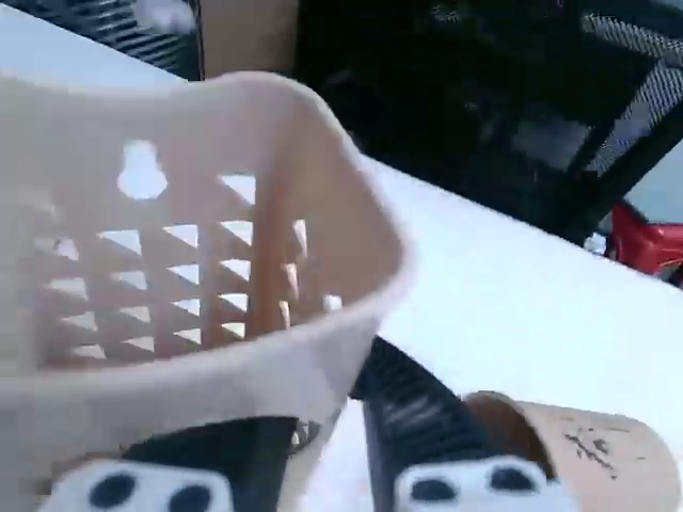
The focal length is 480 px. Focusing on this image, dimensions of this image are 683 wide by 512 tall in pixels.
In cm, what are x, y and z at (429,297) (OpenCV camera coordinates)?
(5.2, 2.8, 32.6)

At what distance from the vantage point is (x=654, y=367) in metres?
0.331

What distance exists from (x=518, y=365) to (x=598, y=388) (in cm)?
5.3

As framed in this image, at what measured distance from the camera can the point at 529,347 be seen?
31.6 cm

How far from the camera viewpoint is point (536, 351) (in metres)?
0.314

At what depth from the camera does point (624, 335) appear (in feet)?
1.140

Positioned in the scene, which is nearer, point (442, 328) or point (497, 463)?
point (497, 463)

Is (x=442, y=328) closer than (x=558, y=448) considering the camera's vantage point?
No

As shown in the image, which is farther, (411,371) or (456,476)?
(411,371)

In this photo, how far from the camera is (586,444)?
18.8 cm

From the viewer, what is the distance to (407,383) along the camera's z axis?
0.348ft

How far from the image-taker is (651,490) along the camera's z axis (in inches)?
7.69

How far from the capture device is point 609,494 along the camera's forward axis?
0.181 meters

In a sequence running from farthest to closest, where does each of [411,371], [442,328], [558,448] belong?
[442,328], [558,448], [411,371]

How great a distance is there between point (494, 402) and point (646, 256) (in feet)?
3.474

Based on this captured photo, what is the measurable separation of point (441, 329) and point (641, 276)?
0.212 m

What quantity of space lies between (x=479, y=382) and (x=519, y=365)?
3.4 cm

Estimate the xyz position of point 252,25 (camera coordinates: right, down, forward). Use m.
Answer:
(-0.235, -0.539, 1.125)

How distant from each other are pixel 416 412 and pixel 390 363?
0.066ft

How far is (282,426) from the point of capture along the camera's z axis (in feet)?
0.329

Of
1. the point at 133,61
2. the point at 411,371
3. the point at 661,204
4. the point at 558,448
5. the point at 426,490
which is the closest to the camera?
the point at 426,490

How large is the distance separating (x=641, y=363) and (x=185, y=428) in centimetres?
33.6

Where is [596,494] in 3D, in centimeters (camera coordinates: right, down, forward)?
(8.9, 8.8, 17.7)
